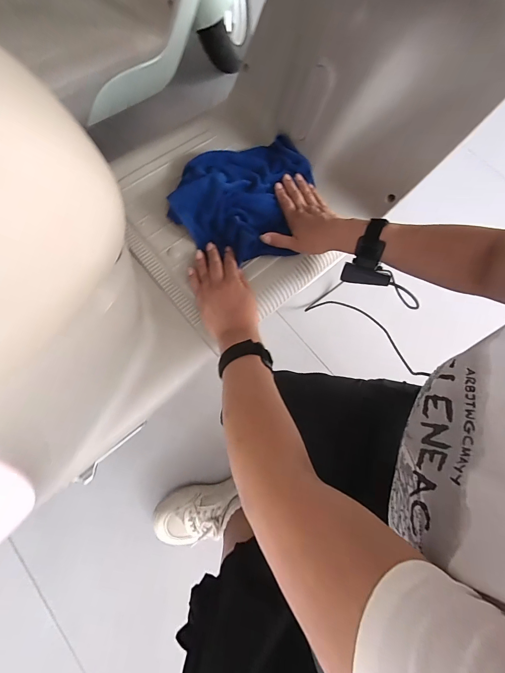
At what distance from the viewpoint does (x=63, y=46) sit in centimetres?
58.4

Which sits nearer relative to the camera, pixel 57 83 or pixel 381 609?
pixel 381 609

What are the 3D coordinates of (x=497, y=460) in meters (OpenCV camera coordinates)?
(0.164, 0.078, 0.240)

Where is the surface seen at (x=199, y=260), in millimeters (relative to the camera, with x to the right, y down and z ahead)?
(-84, -125, 487)

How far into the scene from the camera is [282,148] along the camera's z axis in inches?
21.24

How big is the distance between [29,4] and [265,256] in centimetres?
80.3

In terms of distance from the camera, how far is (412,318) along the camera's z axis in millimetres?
636

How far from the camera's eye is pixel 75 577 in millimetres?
760

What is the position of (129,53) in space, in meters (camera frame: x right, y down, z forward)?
(-0.272, -0.631, 0.617)

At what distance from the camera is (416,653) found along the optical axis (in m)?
0.163

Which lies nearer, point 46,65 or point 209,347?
point 209,347

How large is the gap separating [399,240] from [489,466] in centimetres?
28.6

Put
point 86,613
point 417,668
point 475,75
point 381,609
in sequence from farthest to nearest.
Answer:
point 86,613, point 475,75, point 381,609, point 417,668

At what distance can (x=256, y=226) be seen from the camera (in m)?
0.510

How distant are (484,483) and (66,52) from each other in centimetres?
95.7

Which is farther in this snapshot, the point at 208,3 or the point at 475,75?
the point at 208,3

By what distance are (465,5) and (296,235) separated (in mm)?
305

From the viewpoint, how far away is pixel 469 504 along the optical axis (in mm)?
235

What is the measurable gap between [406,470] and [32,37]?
1.004 metres

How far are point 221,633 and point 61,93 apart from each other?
1.010 metres

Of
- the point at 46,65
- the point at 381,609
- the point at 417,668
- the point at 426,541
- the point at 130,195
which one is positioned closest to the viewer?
the point at 417,668

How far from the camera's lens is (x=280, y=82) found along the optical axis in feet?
1.631

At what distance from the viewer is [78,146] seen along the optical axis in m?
0.234
